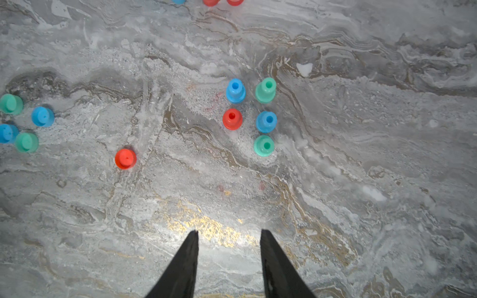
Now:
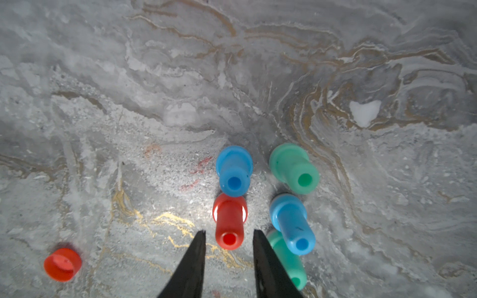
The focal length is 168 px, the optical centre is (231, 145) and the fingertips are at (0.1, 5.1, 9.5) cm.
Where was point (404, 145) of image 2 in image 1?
[329, 87]
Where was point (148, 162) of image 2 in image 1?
[188, 94]
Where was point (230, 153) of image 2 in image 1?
[233, 84]
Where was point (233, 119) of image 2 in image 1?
[236, 71]
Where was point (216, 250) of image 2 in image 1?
[222, 153]
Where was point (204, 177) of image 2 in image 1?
[218, 103]
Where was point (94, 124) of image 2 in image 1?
[162, 72]
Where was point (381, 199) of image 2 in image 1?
[322, 119]
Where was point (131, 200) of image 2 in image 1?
[175, 117]
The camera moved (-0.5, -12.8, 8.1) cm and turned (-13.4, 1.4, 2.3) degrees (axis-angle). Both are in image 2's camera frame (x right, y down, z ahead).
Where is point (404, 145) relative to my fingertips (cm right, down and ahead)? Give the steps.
In image 1: (329, 87)
Lens distortion: small
With the camera's turn undone = (329, 87) rotated by (13.4, -1.4, -2.3) degrees = (332, 35)
Disparity in y = 35 - 145 = -110 px
Pixels from centre = 35 - 145 = -110 px
Depth = (focal length * move down - pixels from centre * move ahead) / disparity = (168 * (-12.8) - (-110) * 8.1) / (-110) = (-2150.4 - (-891)) / (-110) = -1259.4 / (-110) = 11.4 cm
Right of the camera = (x - centre x) * depth / focal length = (404 - 231) * 11.4 / 168 = 11.7 cm
Down from the camera = (y - centre y) * depth / focal length = (145 - 145) * 11.4 / 168 = 0.0 cm
From the fingertips = (right, down, depth) - fingertips = (11.7, 0.0, 11.4) - (0.1, 5.1, 9.5) = (11.6, -5.1, 1.9) cm
Between the fingers? no
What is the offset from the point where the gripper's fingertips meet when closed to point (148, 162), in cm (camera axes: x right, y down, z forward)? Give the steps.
In image 1: (188, 94)
Lens distortion: small, but non-square pixels can throw off triangulation
Depth by eye ~ 12.8 cm
Right of the camera = (x - centre x) * depth / focal length = (148 - 231) * 12.8 / 168 = -6.3 cm
Down from the camera = (y - centre y) * depth / focal length = (162 - 145) * 12.8 / 168 = 1.3 cm
From the fingertips = (right, down, depth) - fingertips = (-6.3, 1.3, 12.8) - (0.1, 5.1, 9.5) = (-6.4, -3.8, 3.3) cm
Between the fingers? no
